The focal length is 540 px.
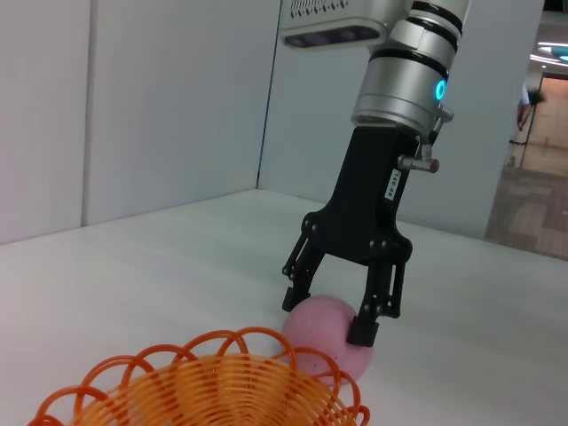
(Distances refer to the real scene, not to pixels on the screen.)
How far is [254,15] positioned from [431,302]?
467mm

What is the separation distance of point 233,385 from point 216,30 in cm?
51.8

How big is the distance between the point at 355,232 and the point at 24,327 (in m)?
0.227

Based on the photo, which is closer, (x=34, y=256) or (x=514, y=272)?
(x=34, y=256)

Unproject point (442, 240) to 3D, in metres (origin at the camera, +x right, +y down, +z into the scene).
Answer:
(0.216, 0.034, 0.715)

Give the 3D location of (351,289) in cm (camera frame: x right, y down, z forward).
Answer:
(6.8, 6.9, 50.2)

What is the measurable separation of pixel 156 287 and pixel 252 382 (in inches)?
7.42

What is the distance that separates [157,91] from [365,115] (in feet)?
1.182

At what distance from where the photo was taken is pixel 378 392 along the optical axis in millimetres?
340

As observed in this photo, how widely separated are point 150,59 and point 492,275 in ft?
1.459

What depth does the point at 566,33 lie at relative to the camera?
204.9 cm

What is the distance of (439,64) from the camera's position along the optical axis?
1.032 feet

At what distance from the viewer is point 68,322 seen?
0.375 meters

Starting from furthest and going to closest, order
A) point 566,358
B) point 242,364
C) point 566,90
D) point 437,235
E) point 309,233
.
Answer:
point 566,90, point 437,235, point 566,358, point 309,233, point 242,364

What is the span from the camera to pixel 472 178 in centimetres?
74.9

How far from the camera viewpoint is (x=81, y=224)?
22.49 inches

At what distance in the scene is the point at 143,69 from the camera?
0.594 m

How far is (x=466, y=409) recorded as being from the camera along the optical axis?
1.097 feet

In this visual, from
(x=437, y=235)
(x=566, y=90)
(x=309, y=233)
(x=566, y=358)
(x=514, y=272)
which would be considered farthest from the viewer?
(x=566, y=90)

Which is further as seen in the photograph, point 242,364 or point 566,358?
point 566,358

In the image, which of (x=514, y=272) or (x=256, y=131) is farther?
(x=256, y=131)

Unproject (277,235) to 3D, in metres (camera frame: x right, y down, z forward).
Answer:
(-0.001, 0.024, 0.640)

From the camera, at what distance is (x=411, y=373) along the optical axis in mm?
368
